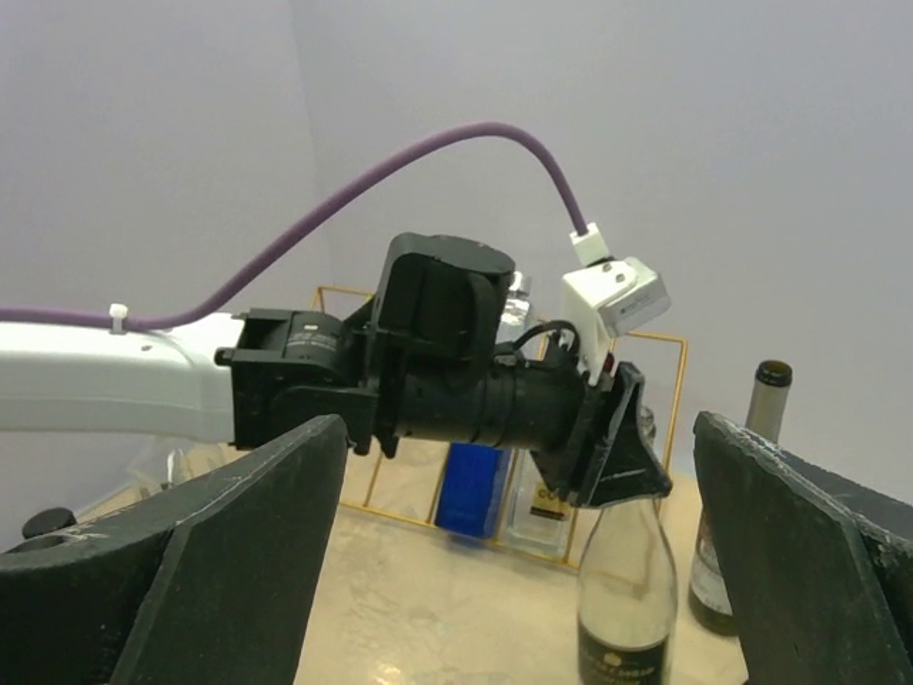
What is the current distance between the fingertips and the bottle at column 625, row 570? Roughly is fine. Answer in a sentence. I estimate 14 inches.
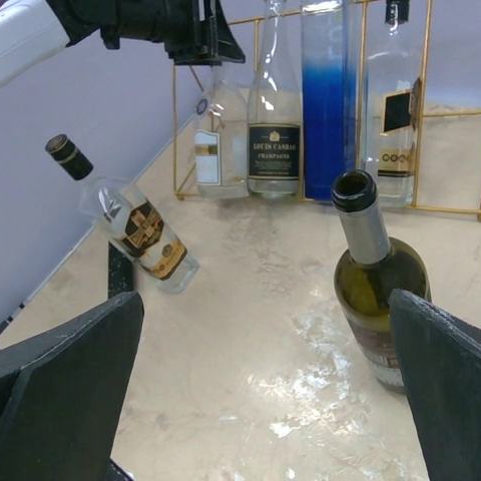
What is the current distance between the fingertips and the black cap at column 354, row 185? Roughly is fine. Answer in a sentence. I estimate 6 inches.
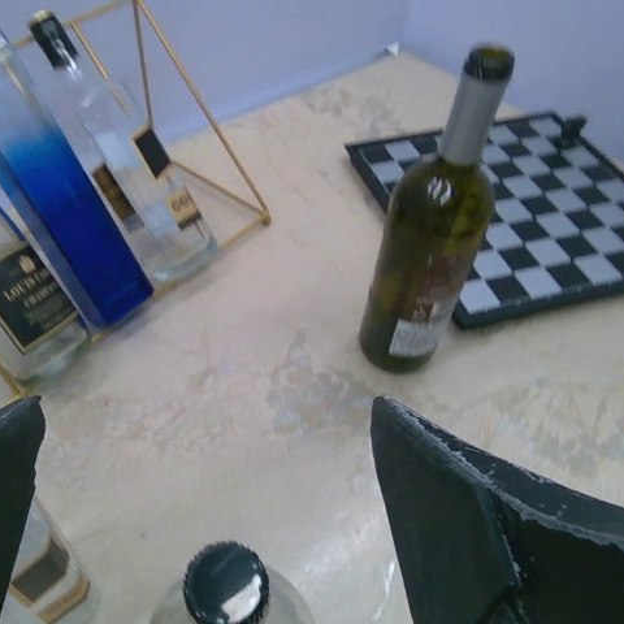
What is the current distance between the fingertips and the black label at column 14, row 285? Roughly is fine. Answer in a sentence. I estimate 14 inches.
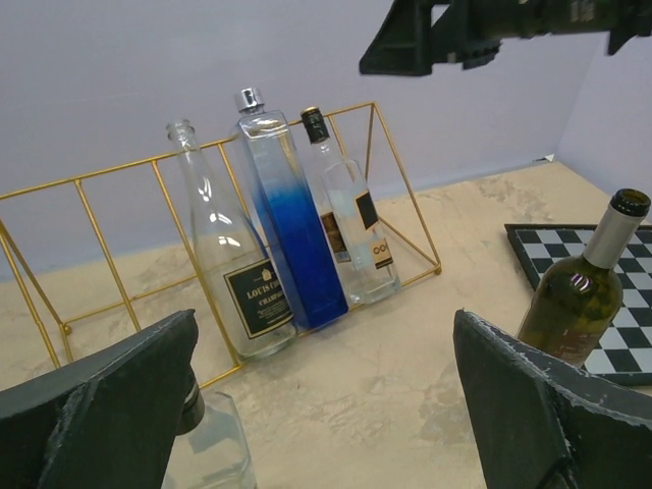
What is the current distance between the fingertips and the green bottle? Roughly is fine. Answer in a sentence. I estimate 13 inches.
